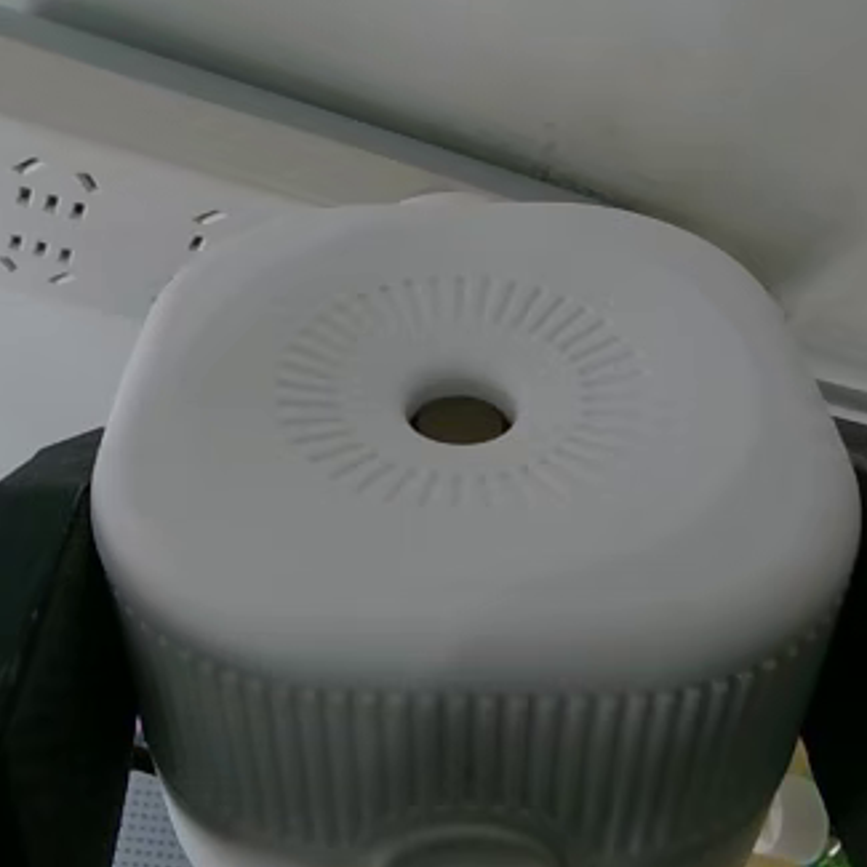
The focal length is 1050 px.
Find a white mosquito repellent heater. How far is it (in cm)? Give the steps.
Position in the image: (473, 497)
Edges: (111, 575), (842, 588)
Apparent size = sqrt((842 - 111)**2 + (588 - 575)**2) = 731 px
True size ~ 4.8 cm
Depth = focal length * true size / apparent size = 1050 * 4.8 / 731 = 6.9 cm
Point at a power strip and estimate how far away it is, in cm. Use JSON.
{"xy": [81, 161], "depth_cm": 22.2}
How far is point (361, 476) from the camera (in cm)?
7.3
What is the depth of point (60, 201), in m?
0.234
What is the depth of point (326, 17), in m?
0.218
